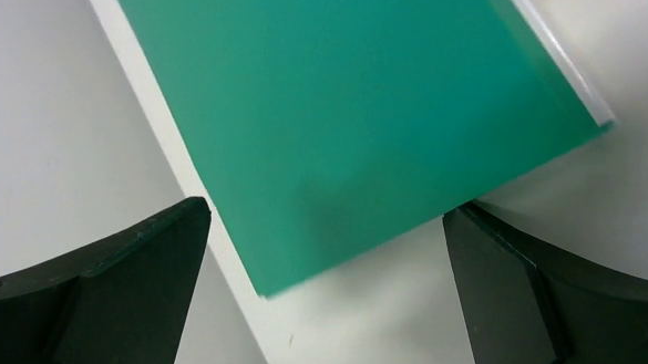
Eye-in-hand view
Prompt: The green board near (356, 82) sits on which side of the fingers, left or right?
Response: Right

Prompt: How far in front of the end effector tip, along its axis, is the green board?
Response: About 4.4 cm

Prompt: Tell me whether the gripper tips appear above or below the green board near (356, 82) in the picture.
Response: Below

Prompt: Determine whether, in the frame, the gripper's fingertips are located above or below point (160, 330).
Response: Above

